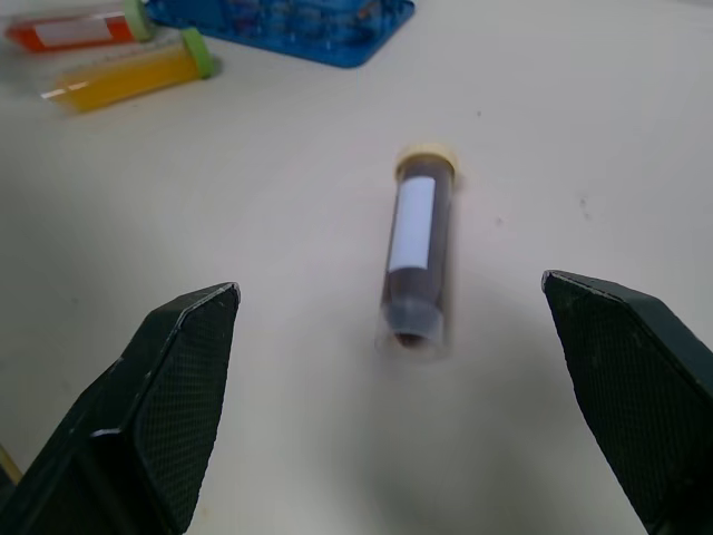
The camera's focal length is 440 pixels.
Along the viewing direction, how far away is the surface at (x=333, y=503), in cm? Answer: 13.4 cm
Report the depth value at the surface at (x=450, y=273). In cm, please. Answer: 19.8 cm
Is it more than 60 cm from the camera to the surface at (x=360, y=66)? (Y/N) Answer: N
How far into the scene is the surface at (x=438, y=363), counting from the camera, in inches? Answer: 6.6 in
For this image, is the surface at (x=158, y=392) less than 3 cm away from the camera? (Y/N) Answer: N
